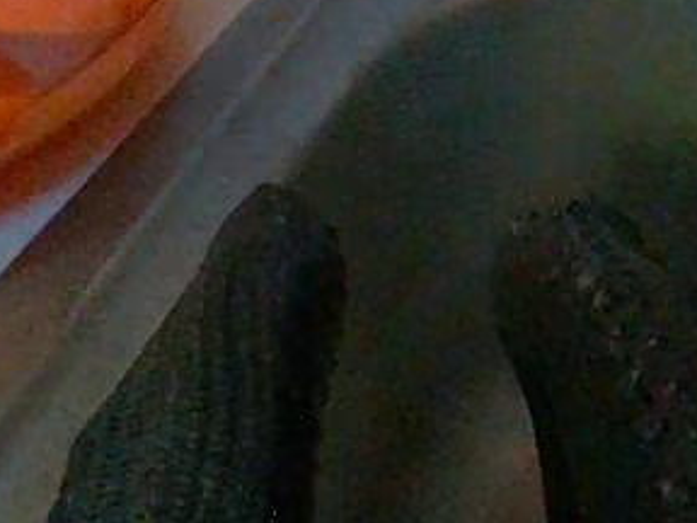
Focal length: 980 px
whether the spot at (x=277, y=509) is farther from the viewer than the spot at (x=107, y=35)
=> No
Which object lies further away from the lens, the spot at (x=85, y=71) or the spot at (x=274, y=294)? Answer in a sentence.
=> Given the spot at (x=85, y=71) and the spot at (x=274, y=294), the farther one from the lens is the spot at (x=85, y=71).
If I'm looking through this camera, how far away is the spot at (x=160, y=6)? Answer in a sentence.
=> The camera sees the spot at (x=160, y=6) at a depth of 9.0 inches.
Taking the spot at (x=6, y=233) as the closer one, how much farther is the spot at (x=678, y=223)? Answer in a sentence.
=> Behind the spot at (x=6, y=233), at a greater camera distance, sits the spot at (x=678, y=223), by 5.1 inches.
